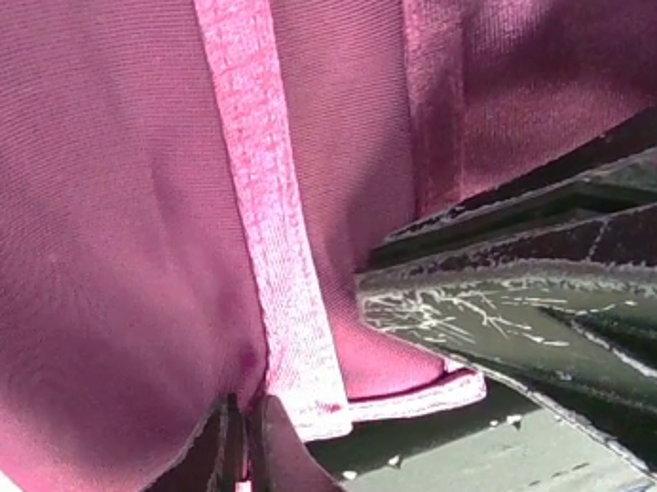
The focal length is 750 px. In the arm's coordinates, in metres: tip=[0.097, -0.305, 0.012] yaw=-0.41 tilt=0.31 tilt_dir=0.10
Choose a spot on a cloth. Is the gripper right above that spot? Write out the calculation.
Cloth: pixel (84, 128)
Where the gripper would land: (239, 397)
Gap right in the picture ≈ -0.022 m
Gap up in the picture ≈ 0.065 m
Picture right, in the arm's axes = (cos(yaw), sin(yaw)) = (cos(-0.41), sin(-0.41)) = (0.917, -0.399)
Picture up, in the arm's axes = (-sin(yaw), cos(yaw)) = (0.399, 0.917)
Move = gap right * picture right + gap up * picture up = -0.022 * (0.917, -0.399) + 0.065 * (0.399, 0.917) = (0.006, 0.068) m
Target = tip + move = (0.097, -0.305) + (0.006, 0.068) = (0.103, -0.237) m
Distance to move = sqrt(0.006^2 + 0.068^2) = 0.068 m
Lined up (within 0.02 m)? 0.068 >= 0.02, so no
